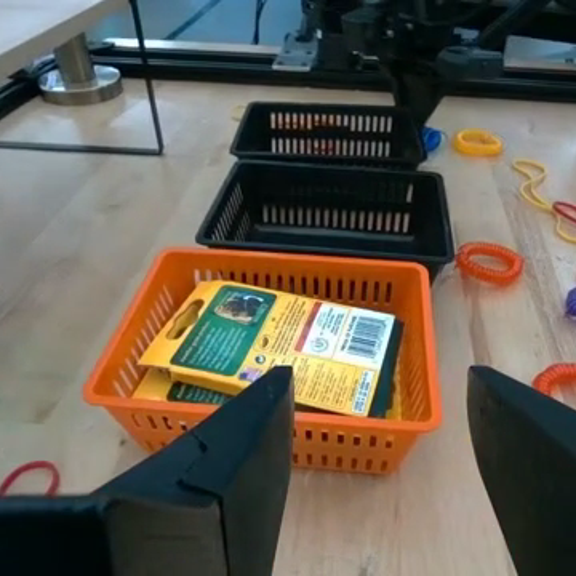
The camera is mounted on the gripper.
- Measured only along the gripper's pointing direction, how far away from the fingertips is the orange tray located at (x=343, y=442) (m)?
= 0.096
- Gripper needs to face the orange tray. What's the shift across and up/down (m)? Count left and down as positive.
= 0.005, 0.084
